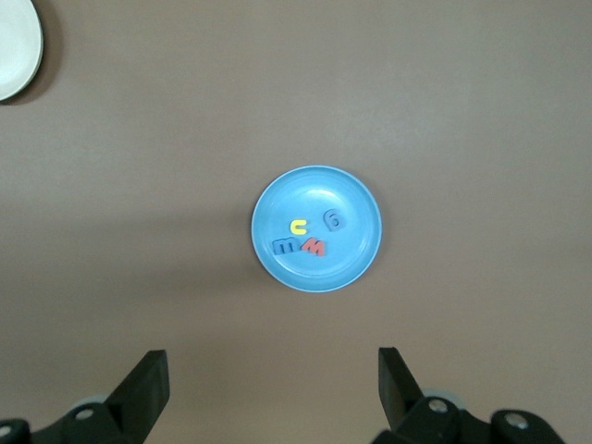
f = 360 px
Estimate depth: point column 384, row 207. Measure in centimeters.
56 centimeters.
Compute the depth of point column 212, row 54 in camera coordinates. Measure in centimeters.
53 centimeters.
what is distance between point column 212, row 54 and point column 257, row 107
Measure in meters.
0.10 meters.
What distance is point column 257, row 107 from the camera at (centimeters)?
54 centimeters.
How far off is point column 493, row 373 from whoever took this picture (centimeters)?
60 centimeters.
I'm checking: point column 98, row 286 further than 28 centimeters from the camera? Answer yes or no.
Yes.
